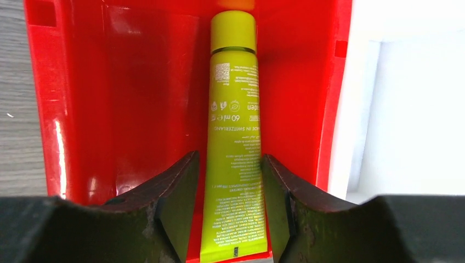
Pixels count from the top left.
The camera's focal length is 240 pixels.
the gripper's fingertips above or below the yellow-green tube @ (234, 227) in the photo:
above
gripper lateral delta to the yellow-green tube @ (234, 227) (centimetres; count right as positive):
0.4
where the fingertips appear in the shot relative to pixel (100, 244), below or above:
above
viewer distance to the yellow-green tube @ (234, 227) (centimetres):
14.4
